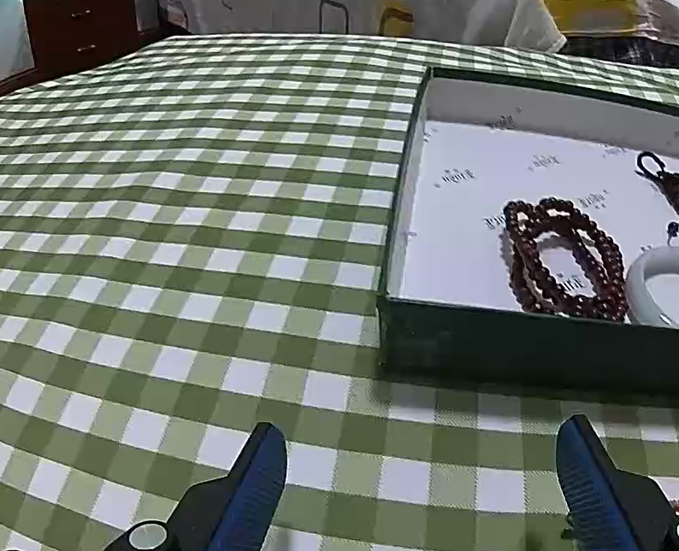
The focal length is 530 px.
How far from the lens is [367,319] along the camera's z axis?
19.7 cm

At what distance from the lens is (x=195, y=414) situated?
0.167 metres

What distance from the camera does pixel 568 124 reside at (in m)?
0.304

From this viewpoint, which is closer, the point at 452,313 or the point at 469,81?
the point at 452,313

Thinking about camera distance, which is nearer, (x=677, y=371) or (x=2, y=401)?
(x=677, y=371)

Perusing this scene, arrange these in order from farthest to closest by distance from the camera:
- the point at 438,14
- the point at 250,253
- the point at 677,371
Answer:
the point at 438,14, the point at 250,253, the point at 677,371

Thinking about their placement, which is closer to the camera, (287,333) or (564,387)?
(564,387)

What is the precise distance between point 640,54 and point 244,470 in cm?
79.6

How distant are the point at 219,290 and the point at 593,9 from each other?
619 millimetres

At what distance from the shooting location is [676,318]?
18.7cm

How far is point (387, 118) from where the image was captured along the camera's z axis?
0.329m

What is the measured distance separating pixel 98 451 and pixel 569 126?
0.312 m

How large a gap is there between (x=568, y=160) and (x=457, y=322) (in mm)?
185

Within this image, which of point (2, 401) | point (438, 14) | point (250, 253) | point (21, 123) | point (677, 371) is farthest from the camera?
point (438, 14)

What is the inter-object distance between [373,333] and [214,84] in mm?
286

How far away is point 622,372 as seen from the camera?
0.507 ft

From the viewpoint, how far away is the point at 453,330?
15.5 centimetres

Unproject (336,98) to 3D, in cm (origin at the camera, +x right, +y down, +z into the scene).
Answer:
(-0.5, -12.4, 35.5)

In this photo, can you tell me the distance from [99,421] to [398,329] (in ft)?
0.356

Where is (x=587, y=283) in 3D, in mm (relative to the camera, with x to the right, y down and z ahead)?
(104, 3, 204)

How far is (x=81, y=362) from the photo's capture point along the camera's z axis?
185mm

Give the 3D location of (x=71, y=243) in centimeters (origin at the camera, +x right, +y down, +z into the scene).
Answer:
(-13.7, -1.7, 24.1)

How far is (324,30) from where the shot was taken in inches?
34.93
